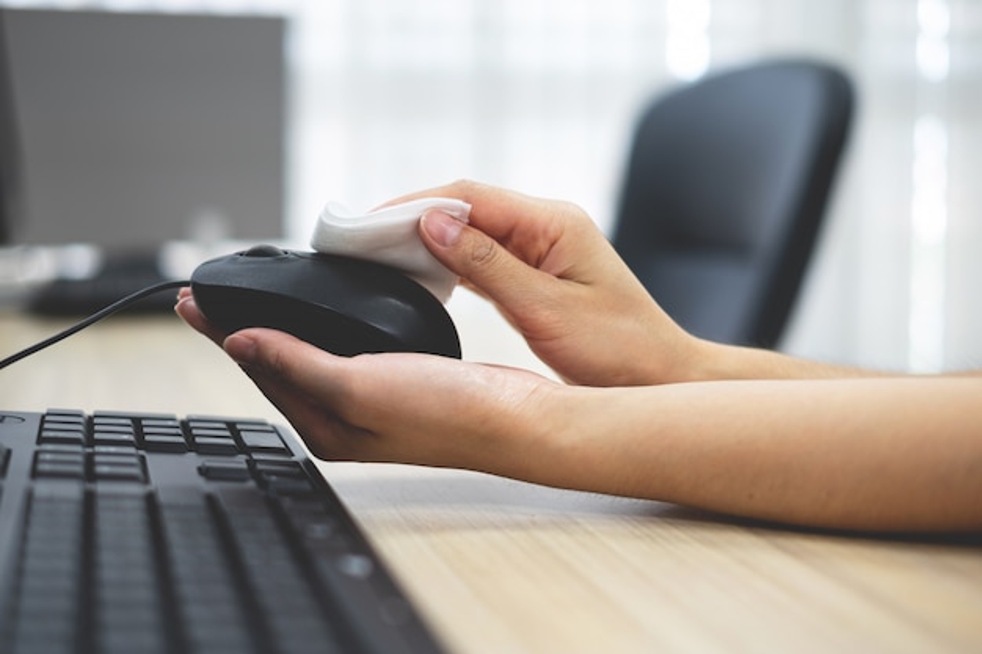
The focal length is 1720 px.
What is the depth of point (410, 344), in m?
0.69
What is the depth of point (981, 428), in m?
0.63
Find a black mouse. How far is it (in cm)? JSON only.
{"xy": [323, 301], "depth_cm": 68.6}
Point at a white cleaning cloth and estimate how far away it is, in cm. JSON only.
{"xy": [389, 239], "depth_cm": 70.9}
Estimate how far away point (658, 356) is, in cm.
82.1
